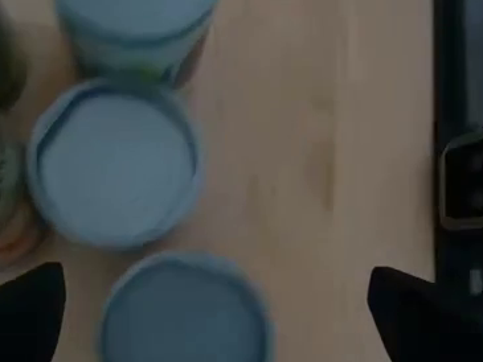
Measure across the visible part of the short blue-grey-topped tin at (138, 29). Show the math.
Actual size ~ 5.1 cm
Endpoints: (65, 29), (207, 29)
Size in pixels = 207 - 65 = 142 px
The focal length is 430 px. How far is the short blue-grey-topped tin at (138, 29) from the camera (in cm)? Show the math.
Distance from the camera = focal length * actual size / size in pixels = 430 * 5.1 / 142 = 15.4 cm
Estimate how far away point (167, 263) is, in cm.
15.7
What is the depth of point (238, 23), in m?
0.23
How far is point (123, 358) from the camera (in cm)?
14.9
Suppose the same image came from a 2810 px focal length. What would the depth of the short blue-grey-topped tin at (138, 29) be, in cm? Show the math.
Distance from the camera = focal length * actual size / size in pixels = 2810 * 5.1 / 142 = 100.9 cm
